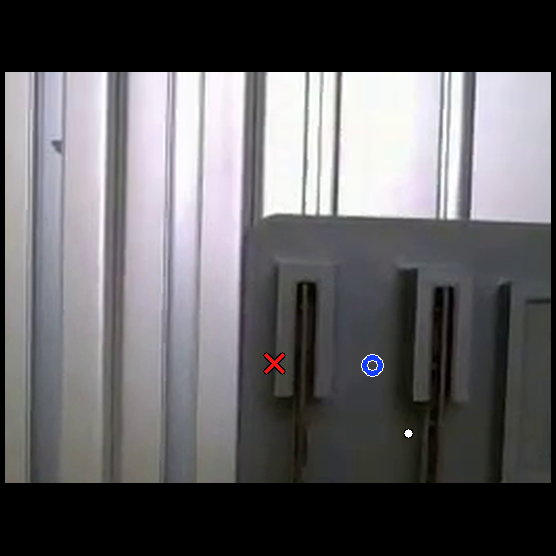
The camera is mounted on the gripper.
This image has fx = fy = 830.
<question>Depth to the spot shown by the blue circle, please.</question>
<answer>0.231m</answer>
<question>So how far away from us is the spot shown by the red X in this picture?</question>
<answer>0.217m</answer>
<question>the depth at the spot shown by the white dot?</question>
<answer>0.231m</answer>
